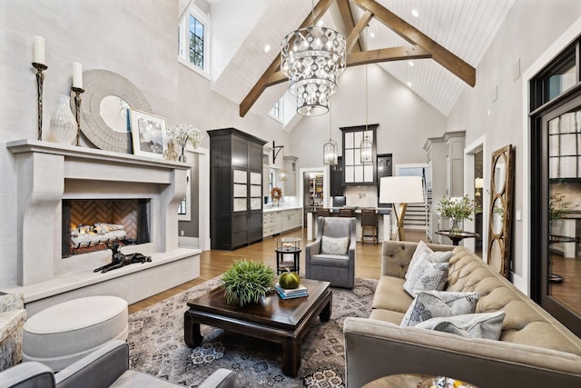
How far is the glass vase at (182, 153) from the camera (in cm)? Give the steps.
Endpoints: (183, 145), (183, 162)
True size ~ 25.6 cm
Size in pixels = 162 - 145 = 17 px
Focal length ~ 270 px
Distance from the camera = focal length * true size / size in pixels = 270 * 25.6 / 17 = 406.6 cm
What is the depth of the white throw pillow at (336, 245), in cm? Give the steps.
Endpoints: (321, 245), (348, 245)
True size ~ 38.5 cm
Size in pixels = 348 - 321 = 27 px
Distance from the camera = focal length * true size / size in pixels = 270 * 38.5 / 27 = 385.0 cm
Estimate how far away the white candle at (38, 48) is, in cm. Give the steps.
Endpoints: (39, 35), (39, 63)
True size ~ 26.1 cm
Size in pixels = 63 - 35 = 28 px
Distance from the camera = focal length * true size / size in pixels = 270 * 26.1 / 28 = 251.7 cm
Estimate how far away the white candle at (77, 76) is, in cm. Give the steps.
Endpoints: (77, 61), (77, 88)
True size ~ 27.7 cm
Size in pixels = 88 - 61 = 27 px
Distance from the camera = focal length * true size / size in pixels = 270 * 27.7 / 27 = 277.0 cm
